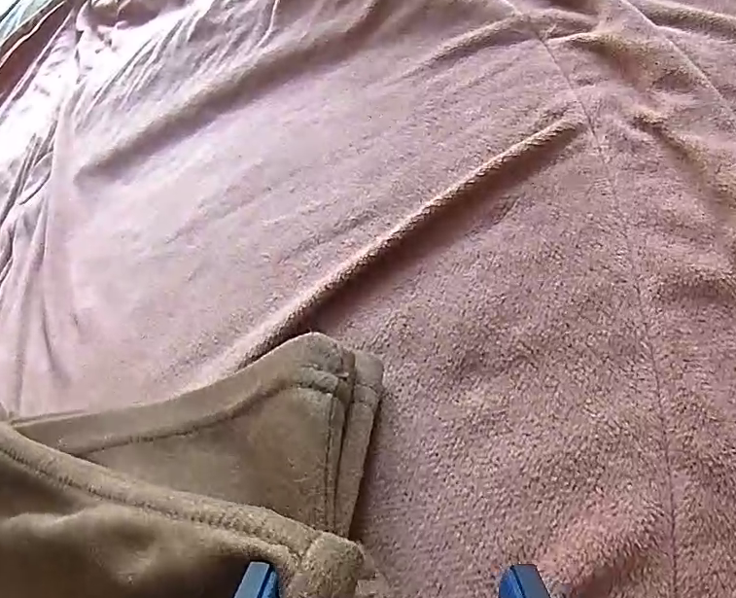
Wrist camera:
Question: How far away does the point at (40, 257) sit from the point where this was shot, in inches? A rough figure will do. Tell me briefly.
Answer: I'd say 14 inches.

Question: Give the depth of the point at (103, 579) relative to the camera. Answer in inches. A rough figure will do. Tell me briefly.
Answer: Depth: 6 inches.

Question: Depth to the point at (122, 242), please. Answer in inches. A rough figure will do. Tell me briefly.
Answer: About 12 inches.

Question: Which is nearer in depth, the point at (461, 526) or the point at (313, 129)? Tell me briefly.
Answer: the point at (461, 526)

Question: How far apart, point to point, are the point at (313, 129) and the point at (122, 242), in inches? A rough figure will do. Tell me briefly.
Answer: Roughly 4 inches.

